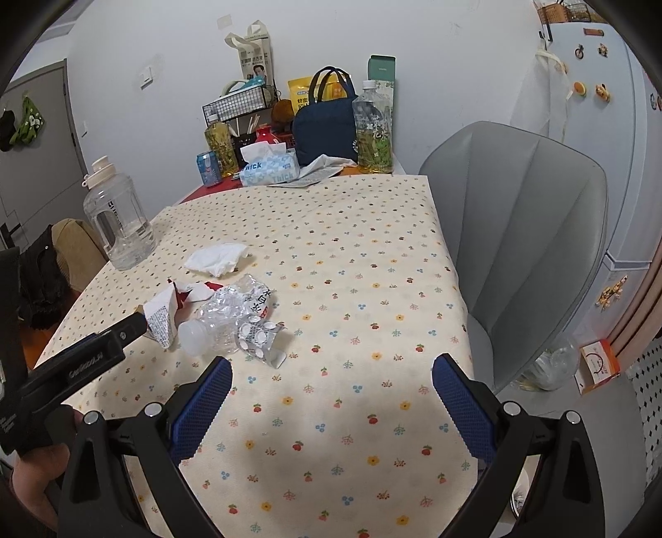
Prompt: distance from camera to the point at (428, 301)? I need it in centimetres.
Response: 24.1

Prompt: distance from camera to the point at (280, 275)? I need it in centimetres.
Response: 30.2

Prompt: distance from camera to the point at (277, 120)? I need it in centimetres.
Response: 78.0

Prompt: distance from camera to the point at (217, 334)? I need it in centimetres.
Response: 20.4

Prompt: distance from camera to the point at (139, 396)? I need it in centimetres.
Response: 18.6

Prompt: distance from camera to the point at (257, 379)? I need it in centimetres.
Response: 19.9

